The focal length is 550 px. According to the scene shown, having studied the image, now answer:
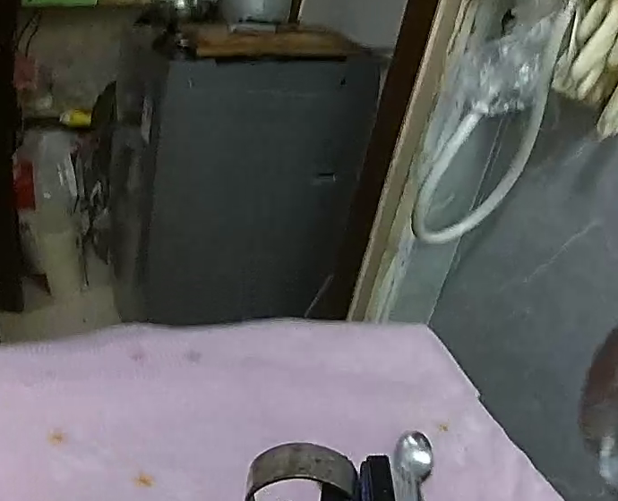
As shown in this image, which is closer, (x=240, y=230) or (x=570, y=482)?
(x=570, y=482)

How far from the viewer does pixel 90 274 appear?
1694 mm

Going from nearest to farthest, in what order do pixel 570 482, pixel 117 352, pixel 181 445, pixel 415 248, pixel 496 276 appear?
pixel 181 445
pixel 117 352
pixel 570 482
pixel 496 276
pixel 415 248

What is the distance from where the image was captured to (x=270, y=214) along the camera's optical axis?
1.246 metres

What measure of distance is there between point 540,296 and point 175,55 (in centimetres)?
79.5

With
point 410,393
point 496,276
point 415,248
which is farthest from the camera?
point 415,248

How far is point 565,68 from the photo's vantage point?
62.6 centimetres

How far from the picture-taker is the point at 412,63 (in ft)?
2.763

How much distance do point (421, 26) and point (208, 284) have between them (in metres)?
0.746

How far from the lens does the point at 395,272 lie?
38.20 inches

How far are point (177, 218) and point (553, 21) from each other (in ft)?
2.671

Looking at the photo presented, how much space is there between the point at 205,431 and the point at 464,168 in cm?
64.3

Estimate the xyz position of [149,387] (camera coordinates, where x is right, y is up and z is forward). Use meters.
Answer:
(-0.132, -0.109, 0.428)

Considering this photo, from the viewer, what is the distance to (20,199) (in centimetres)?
143.1

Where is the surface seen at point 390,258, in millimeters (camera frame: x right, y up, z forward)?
(143, -14, 961)

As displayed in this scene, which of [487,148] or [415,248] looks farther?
[415,248]

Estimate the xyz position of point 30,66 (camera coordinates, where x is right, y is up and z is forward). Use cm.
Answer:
(-90.5, 62.3, 156.5)

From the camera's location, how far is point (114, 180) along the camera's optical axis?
1464 mm

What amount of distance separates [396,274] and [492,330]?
0.197m

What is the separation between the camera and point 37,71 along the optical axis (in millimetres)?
1600

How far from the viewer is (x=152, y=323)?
49.35 inches

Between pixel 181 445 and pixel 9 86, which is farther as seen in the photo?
pixel 9 86

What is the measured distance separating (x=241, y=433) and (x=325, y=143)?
897mm
